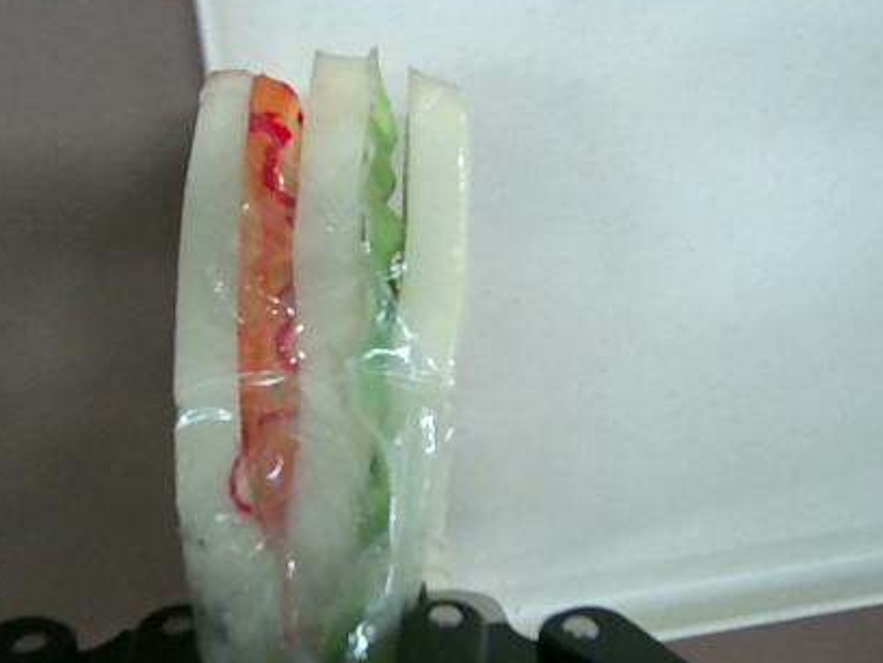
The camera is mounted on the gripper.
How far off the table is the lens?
22.6 cm
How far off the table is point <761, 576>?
0.0 cm
